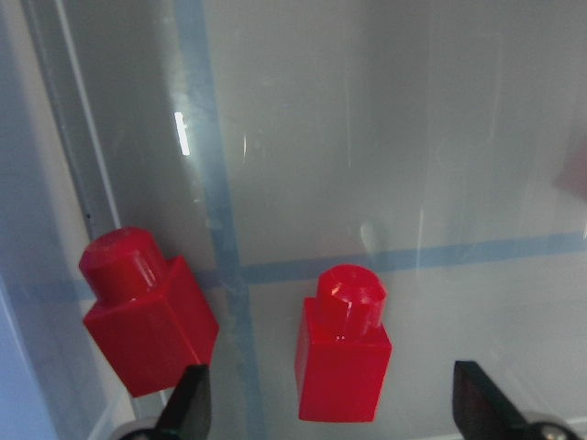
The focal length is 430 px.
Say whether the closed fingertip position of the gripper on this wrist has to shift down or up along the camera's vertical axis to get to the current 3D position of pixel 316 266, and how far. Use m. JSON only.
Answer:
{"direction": "up", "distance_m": 0.038}

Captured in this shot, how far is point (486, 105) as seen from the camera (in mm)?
162

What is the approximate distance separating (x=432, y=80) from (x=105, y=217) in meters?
0.136

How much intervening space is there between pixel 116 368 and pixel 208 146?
0.284ft

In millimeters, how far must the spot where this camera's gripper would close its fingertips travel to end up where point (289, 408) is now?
62

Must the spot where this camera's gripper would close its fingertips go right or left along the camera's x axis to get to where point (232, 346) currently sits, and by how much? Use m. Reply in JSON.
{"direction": "left", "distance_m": 0.041}

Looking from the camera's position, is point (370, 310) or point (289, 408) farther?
point (289, 408)

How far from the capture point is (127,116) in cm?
15.5

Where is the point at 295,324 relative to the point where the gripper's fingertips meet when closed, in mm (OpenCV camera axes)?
(-13, -11, 32)

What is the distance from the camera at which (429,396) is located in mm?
213

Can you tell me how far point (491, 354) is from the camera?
0.206 meters

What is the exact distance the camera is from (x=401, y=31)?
0.151 m

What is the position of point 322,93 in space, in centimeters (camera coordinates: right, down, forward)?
(1.0, -4.7, 15.7)

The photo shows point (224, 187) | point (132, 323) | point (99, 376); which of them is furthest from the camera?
point (99, 376)

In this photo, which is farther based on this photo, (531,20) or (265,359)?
(265,359)

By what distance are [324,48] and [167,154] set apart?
70 millimetres

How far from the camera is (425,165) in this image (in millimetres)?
169

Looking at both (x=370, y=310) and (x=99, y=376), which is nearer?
(x=370, y=310)

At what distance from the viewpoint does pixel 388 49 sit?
0.152 metres

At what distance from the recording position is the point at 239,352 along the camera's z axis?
196mm

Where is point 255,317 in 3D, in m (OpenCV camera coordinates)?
(-0.018, 0.043, 0.190)

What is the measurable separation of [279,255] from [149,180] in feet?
0.196

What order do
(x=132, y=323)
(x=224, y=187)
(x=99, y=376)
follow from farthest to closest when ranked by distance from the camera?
1. (x=99, y=376)
2. (x=224, y=187)
3. (x=132, y=323)

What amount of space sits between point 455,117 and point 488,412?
10.4 cm

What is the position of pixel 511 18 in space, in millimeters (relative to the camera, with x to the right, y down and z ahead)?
(77, -72, 151)

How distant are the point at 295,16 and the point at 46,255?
130 mm

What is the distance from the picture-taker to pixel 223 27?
146mm
